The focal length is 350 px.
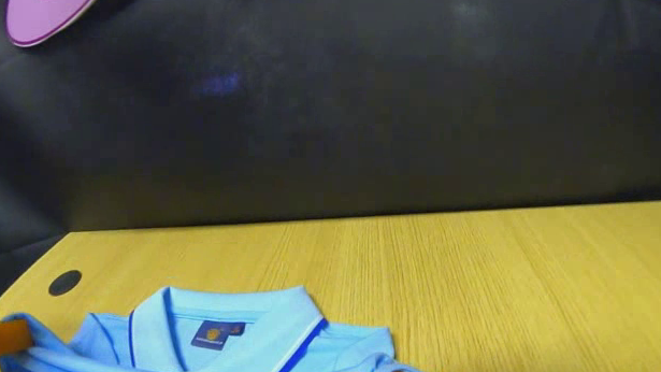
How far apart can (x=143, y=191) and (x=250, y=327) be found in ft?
0.868

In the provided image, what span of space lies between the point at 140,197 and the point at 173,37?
0.731 feet

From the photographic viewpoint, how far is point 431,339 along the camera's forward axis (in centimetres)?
19.9

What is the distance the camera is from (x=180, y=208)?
1.295 feet

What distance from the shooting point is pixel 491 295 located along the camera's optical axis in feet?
0.752

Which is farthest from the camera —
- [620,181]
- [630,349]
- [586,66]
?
[620,181]

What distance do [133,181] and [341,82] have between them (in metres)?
0.281

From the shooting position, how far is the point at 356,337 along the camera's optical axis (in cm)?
21.0

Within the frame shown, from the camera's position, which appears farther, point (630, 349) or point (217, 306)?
point (217, 306)

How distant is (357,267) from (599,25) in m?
0.401

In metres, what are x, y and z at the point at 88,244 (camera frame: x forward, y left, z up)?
(0.401, 0.355, -0.079)

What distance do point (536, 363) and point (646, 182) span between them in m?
0.377

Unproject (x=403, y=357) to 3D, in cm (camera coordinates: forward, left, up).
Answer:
(18.9, -4.4, -12.3)

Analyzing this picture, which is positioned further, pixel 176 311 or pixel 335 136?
pixel 335 136

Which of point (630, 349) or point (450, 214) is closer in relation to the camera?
point (630, 349)

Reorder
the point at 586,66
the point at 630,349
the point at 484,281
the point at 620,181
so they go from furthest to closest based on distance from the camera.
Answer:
1. the point at 620,181
2. the point at 586,66
3. the point at 484,281
4. the point at 630,349

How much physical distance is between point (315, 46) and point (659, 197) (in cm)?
52.0

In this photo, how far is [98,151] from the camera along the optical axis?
362 millimetres

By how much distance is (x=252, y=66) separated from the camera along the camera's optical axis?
31.4 centimetres

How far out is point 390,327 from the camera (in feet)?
0.716

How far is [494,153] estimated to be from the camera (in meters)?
0.333

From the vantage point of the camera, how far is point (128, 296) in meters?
0.288

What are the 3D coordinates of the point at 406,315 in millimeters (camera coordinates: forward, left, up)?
(226, -54, -105)
